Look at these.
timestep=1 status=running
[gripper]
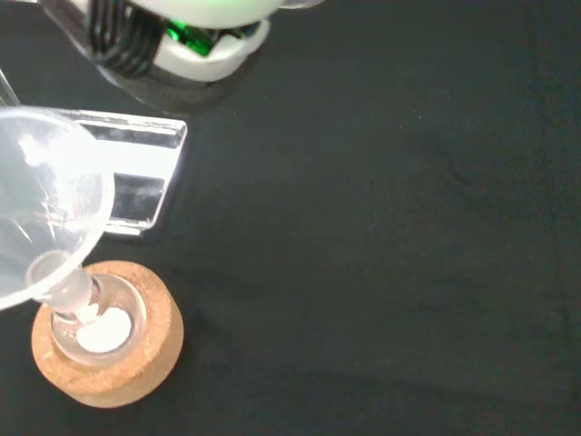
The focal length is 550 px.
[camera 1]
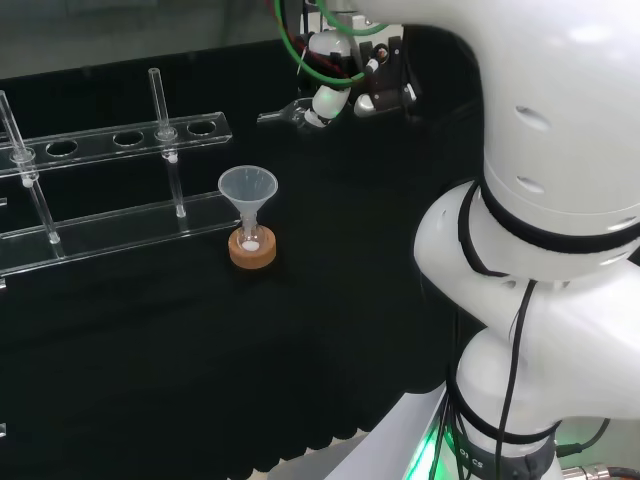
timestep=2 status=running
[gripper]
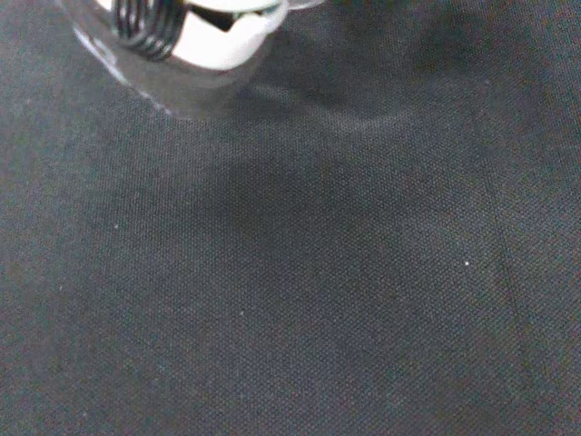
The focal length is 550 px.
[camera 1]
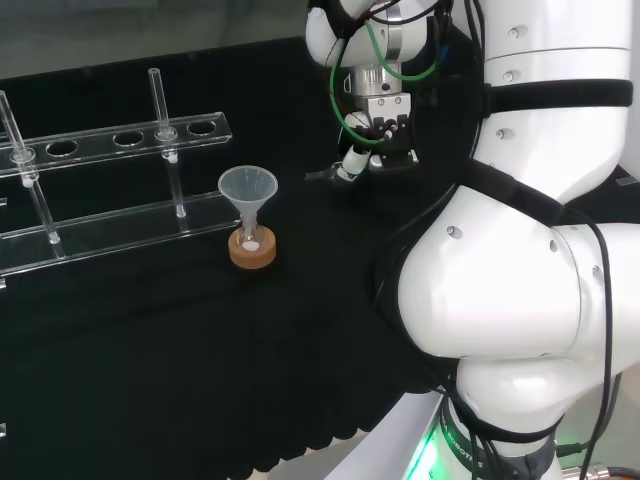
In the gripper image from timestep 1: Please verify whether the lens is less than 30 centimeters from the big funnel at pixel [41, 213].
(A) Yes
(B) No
(A) Yes
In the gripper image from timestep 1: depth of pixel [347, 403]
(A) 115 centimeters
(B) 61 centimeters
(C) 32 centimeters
(C) 32 centimeters
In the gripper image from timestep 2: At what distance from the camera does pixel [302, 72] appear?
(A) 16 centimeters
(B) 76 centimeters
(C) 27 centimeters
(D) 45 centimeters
(A) 16 centimeters
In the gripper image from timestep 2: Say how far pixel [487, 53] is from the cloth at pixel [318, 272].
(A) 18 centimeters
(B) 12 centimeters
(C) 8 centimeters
(C) 8 centimeters
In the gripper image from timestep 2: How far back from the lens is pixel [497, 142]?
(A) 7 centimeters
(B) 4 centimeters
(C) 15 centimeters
(C) 15 centimeters
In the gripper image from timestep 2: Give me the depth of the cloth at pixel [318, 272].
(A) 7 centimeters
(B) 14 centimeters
(B) 14 centimeters
